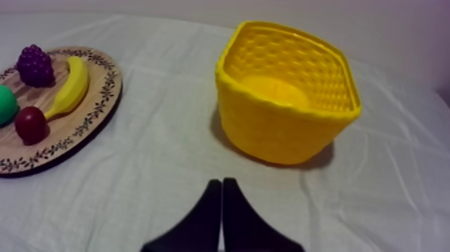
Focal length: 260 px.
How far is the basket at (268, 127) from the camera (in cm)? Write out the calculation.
True size: about 16.2 cm
Opposite edges: (216, 63), (344, 127)
Size in pixels = sqrt((344 - 216)^2 + (127 - 63)^2) = 143 px
Depth = focal length * true size / size in pixels = 260 * 16.2 / 143 = 29.5 cm
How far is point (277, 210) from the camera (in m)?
0.288
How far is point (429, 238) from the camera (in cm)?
28.0
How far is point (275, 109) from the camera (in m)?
0.259
